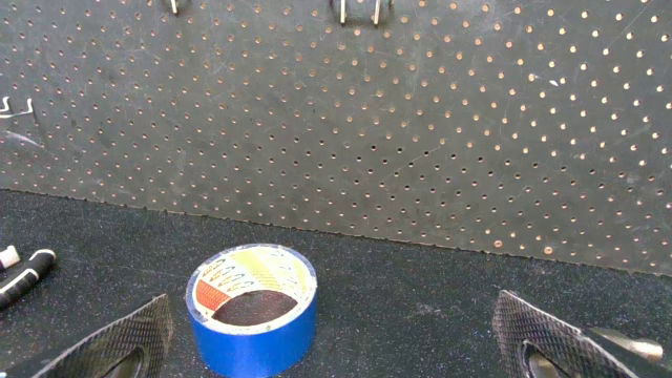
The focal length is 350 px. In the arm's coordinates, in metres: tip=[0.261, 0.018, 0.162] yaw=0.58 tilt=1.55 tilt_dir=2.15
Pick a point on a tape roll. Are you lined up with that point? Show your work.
Tape roll: pixel (253, 285)
Going straight down, the gripper lands: below the image
Gap right in the image ≈ -0.064 m
Gap up in the image ≈ 0.147 m
Image right, in the arm's axes = (cos(yaw), sin(yaw)) = (cos(0.58), sin(0.58)) = (0.836, 0.548)
Image up, in the arm's axes = (-sin(yaw), cos(yaw)) = (-0.548, 0.836)
Move = gap right × image right + gap up × image up = -0.064 × (0.836, 0.548) + 0.147 × (-0.548, 0.836) = (-0.134, 0.088) m
Goal = tip + move = (0.261, 0.018) + (-0.134, 0.088) = (0.127, 0.106) m
Length of the move = √((-0.134)² + 0.088²) = 0.160 m
Lined up (within 0.02 m)? 0.160 ≥ 0.02, so no
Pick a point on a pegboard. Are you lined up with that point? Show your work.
Pegboard: pixel (456, 126)
Going straight down, the gripper lands: below the image
Gap right in the image ≈ 0.109 m
Gap up in the image ≈ 0.234 m
Image right, in the arm's axes = (cos(yaw), sin(yaw)) = (cos(0.58), sin(0.58)) = (0.836, 0.548)
Image up, in the arm's axes = (-sin(yaw), cos(yaw)) = (-0.548, 0.836)
Move = gap right × image right + gap up × image up = 0.109 × (0.836, 0.548) + 0.234 × (-0.548, 0.836) = (-0.037, 0.255) m
Goal = tip + move = (0.261, 0.018) + (-0.037, 0.255) = (0.224, 0.273) m
Length of the move = √((-0.037)² + 0.255²) = 0.258 m
Lined up (within 0.02 m)? 0.258 ≥ 0.02, so no
